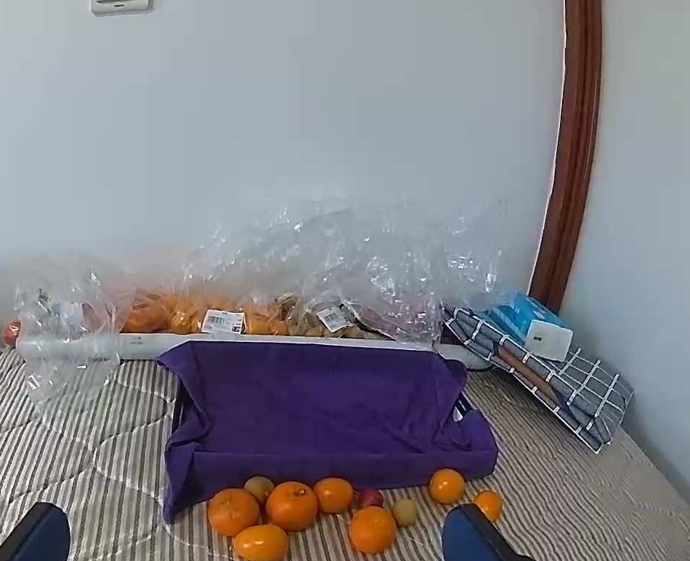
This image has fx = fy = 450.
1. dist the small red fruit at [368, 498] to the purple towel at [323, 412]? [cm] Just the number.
13.6
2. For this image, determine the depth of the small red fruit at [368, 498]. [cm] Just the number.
35.6
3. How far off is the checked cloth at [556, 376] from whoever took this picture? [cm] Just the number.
55.0
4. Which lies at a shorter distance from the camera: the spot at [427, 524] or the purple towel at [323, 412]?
spot at [427, 524]
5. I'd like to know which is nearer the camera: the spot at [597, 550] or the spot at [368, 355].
spot at [597, 550]
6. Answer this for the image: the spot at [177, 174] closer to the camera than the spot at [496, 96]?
Yes
